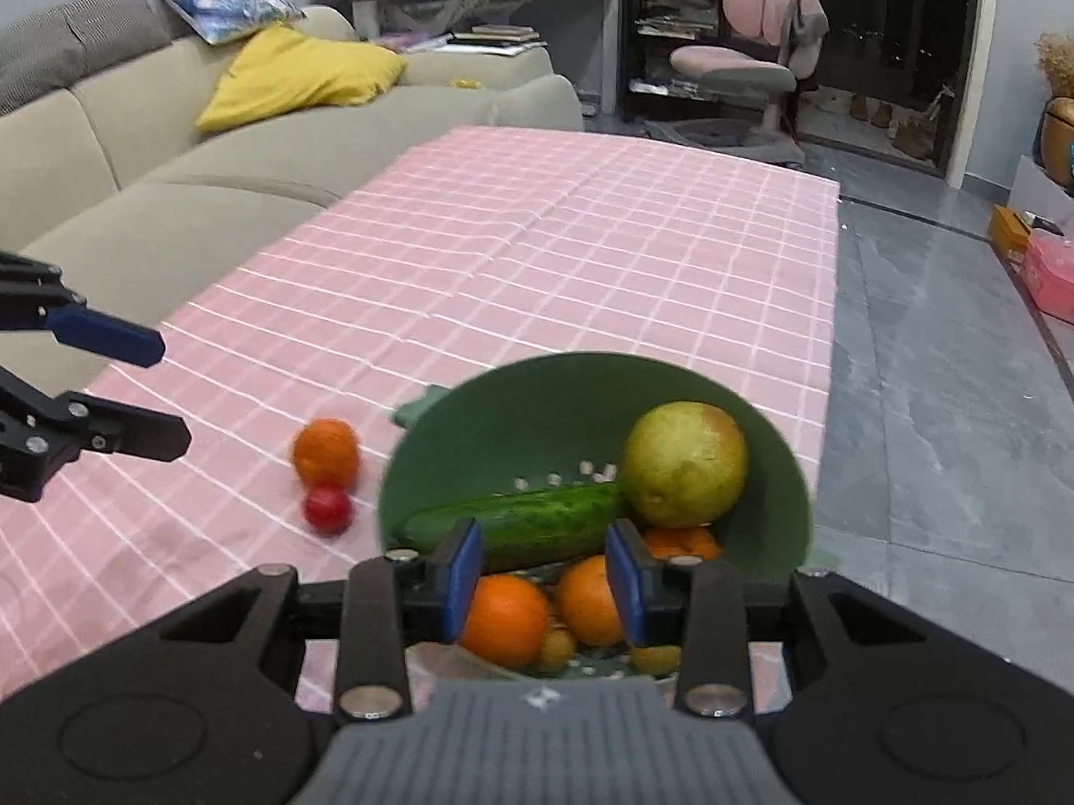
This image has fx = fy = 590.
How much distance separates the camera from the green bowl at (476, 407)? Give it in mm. The green bowl at (476, 407) sits about 317 mm away.
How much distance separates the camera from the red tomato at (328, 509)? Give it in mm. The red tomato at (328, 509) sits about 321 mm away.
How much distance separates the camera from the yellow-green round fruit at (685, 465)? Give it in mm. The yellow-green round fruit at (685, 465) sits about 262 mm away.
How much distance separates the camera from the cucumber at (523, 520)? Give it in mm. The cucumber at (523, 520) sits about 259 mm away.
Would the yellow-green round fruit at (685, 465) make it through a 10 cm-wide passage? yes
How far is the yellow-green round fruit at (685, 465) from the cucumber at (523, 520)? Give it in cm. That's roughly 7.8 cm.
